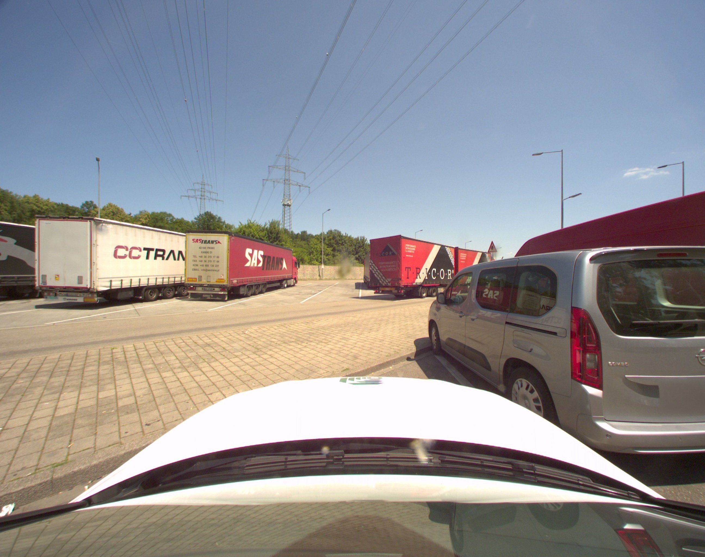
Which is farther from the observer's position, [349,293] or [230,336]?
[349,293]

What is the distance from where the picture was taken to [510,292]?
9.35ft

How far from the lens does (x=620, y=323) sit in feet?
6.42

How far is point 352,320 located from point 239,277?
10.9 m

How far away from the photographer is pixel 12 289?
46.7 feet

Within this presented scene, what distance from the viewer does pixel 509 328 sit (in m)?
2.72

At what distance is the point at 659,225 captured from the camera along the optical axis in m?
3.54

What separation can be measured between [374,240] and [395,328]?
11.0 meters

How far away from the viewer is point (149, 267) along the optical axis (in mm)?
14371

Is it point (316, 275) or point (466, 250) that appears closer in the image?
point (466, 250)

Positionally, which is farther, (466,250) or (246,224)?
(246,224)

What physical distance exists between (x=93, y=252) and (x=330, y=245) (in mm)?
45590

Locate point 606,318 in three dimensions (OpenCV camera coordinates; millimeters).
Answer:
(2029, 337, 2148)

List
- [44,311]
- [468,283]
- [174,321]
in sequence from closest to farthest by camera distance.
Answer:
[468,283]
[174,321]
[44,311]

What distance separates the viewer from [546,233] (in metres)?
6.07

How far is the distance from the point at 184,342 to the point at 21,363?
217 cm

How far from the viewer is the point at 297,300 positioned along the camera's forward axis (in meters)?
16.5

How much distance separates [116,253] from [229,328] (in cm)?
939

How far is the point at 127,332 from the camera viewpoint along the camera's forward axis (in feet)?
23.6

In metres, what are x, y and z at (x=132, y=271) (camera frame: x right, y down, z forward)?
(-11.39, -0.29, 13.33)

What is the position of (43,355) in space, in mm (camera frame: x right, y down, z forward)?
(-6057, 1490, 5084)

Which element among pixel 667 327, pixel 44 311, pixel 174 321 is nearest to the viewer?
pixel 667 327

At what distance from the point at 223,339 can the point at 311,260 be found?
149ft
